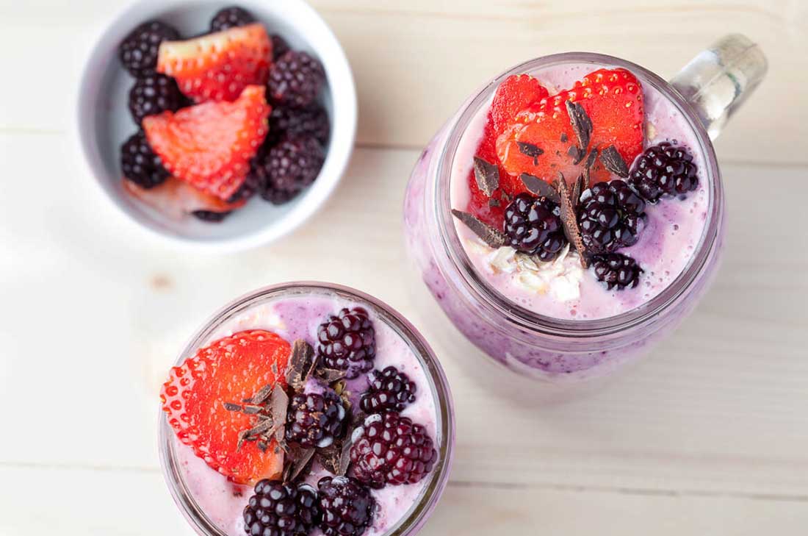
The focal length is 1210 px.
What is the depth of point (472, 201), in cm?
32.6
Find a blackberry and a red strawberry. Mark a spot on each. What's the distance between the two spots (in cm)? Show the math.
Blackberry: at (391, 450), depth ≈ 31.5 cm
Red strawberry: at (218, 388), depth ≈ 32.7 cm
Offset in the image plane ≈ 4.9 cm
Depth offset = 32.7 - 31.5 = 1.2 cm
Total distance = √(offset in the image plane² + depth offset²) = √(4.9² + 1.2²) = 5.0 cm
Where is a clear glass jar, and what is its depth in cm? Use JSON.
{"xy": [576, 336], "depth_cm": 32.4}
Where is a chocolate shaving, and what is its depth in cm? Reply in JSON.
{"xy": [571, 221], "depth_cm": 31.3}
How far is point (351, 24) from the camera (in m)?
0.433
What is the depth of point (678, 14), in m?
0.426
